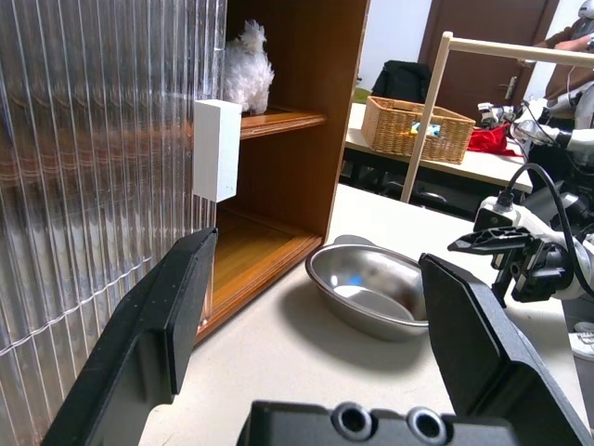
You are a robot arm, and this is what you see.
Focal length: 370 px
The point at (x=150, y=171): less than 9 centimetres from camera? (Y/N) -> N
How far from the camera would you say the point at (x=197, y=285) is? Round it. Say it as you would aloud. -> nine centimetres
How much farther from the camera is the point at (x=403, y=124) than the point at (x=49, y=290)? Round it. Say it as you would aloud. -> ninety-three centimetres
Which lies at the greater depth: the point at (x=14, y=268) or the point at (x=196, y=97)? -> the point at (x=196, y=97)
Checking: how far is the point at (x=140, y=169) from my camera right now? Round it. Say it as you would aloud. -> twenty centimetres
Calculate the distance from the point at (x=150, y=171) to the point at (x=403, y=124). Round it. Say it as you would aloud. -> one hundred two centimetres
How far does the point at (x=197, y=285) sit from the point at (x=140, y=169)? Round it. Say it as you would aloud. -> fourteen centimetres
